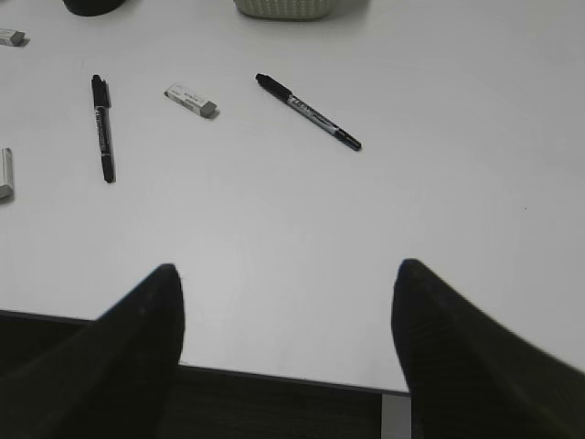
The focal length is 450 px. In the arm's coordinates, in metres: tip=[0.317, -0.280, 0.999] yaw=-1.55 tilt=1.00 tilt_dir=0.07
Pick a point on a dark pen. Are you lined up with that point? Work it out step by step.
Dark pen: at (102, 104)
Where the gripper would land if lowered vertically: (309, 416)
Offset right in the picture ≈ -0.200 m
Offset up in the picture ≈ 0.289 m
Picture right, in the arm's axes = (cos(yaw), sin(yaw)) = (cos(-1.55), sin(-1.55)) = (0.021, -1.000)
Picture up, in the arm's axes = (-sin(yaw), cos(yaw)) = (1.000, 0.021)
Move = offset right × picture right + offset up × picture up = -0.200 × (0.021, -1.000) + 0.289 × (1.000, 0.021) = (0.285, 0.206) m
Goal = tip + move = (0.317, -0.280) + (0.285, 0.206) = (0.602, -0.074) m
Length of the move = √(0.285² + 0.206²) = 0.352 m
Lined up (within 0.02 m)? 0.352 ≥ 0.02, so no
